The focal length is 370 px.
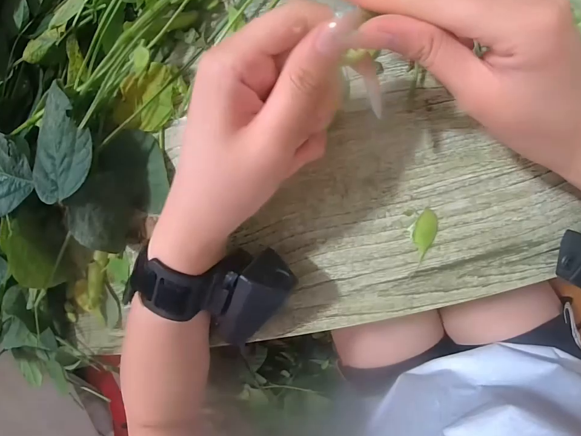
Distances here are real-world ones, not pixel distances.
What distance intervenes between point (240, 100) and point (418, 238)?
13.6cm

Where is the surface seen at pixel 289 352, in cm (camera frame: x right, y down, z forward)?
(-1.3, 35.2, 94.3)

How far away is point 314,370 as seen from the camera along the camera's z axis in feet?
3.044

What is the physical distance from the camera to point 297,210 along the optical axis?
24.8 cm

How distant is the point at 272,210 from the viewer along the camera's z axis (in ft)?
0.835

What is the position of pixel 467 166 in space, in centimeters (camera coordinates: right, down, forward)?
(10.6, -3.2, 20.5)

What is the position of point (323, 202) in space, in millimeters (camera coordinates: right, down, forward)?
(22, -10, 241)

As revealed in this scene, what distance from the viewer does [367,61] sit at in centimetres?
15.5

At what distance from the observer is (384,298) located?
234 mm

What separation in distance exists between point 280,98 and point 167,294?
0.125 meters

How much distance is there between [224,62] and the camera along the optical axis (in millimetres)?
144

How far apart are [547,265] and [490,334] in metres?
0.219

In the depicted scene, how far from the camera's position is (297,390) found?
0.925 meters

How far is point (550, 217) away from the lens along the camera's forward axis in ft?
0.625

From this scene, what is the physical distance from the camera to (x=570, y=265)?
0.172m
